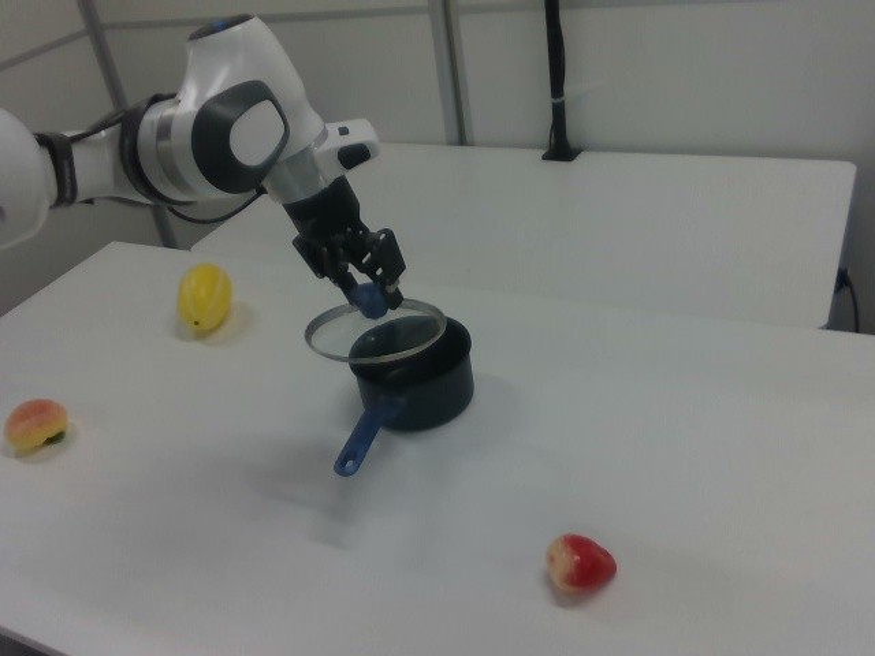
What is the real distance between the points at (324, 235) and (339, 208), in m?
0.03
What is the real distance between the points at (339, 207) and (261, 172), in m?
0.13
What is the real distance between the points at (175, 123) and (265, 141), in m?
0.08
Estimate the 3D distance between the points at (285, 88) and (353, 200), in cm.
14.7
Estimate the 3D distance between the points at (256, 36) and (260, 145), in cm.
10.7
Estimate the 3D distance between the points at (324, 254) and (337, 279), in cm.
4.7
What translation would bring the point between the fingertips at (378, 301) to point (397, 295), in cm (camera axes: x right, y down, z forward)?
2.5, -0.5, -3.8
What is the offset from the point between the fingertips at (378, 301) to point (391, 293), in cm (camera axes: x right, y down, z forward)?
1.9, -0.8, -4.2
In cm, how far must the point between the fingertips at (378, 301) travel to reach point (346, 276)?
4.8
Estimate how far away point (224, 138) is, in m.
0.73
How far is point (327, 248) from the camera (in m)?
0.93
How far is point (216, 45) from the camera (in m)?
0.75
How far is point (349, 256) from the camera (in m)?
0.92
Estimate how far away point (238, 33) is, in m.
0.76
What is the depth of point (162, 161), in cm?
74.9
